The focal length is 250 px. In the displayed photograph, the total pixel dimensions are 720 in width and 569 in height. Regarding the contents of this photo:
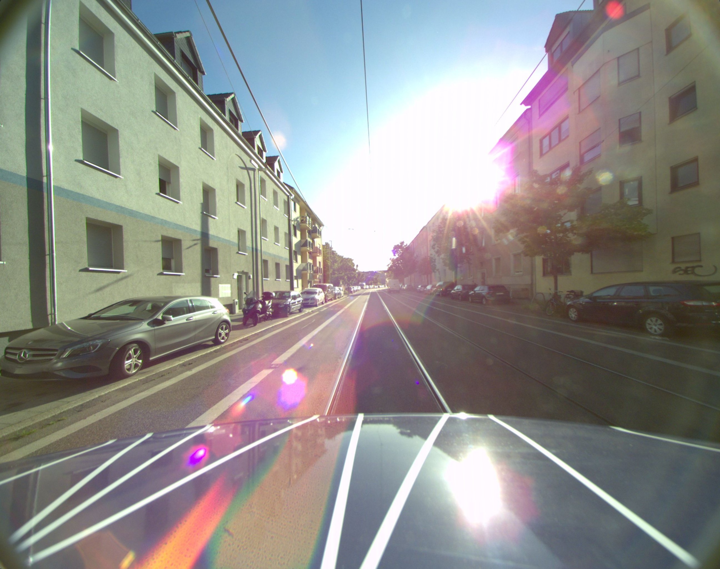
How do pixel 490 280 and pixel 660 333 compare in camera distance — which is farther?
pixel 490 280

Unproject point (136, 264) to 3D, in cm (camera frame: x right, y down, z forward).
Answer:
(-777, -78, 873)

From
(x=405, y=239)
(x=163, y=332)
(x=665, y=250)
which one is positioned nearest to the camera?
(x=163, y=332)

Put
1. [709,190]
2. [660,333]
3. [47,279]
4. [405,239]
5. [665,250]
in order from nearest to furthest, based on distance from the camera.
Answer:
[47,279] → [660,333] → [709,190] → [665,250] → [405,239]

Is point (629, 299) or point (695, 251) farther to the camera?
point (695, 251)

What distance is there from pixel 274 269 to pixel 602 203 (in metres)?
20.5

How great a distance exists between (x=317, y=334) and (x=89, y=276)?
6835 millimetres

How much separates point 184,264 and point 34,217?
4890 millimetres

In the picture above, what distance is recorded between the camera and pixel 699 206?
895 cm

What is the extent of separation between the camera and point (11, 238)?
5.72 metres

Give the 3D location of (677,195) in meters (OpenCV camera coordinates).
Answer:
(11.99, -3.47, 9.57)

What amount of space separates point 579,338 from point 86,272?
14.5 metres

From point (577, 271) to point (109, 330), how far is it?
19.7m

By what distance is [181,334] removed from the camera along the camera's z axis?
5.90m

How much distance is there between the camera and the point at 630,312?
7.48 meters

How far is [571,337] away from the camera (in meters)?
7.48

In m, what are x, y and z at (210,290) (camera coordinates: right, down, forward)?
(-7.55, 0.15, 12.60)

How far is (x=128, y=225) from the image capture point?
8.49 metres

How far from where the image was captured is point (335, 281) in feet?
188

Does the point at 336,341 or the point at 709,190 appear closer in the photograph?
the point at 336,341

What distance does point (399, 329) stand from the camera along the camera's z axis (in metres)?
9.31

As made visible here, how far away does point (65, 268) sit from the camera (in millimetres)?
6733

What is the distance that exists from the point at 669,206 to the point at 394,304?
14.7m
